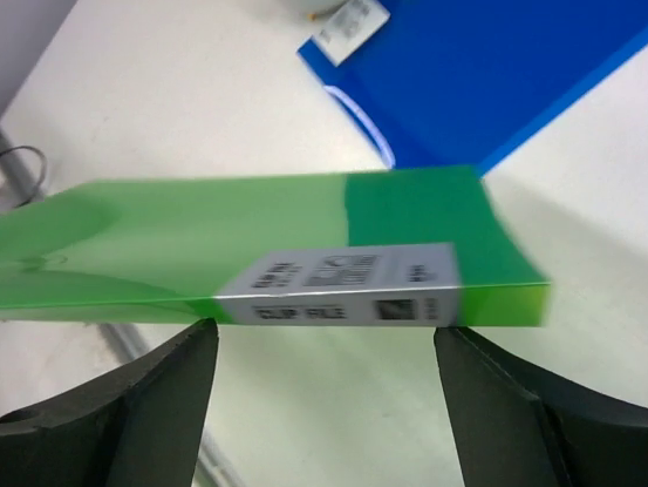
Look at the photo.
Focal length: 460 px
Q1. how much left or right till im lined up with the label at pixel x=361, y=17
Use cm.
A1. 3.8 cm to the right.

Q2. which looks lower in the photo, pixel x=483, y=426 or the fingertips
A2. Pixel x=483, y=426.

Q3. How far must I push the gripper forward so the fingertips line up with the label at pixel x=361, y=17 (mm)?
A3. 440 mm.

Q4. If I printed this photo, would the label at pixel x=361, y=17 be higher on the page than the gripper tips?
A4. Yes.

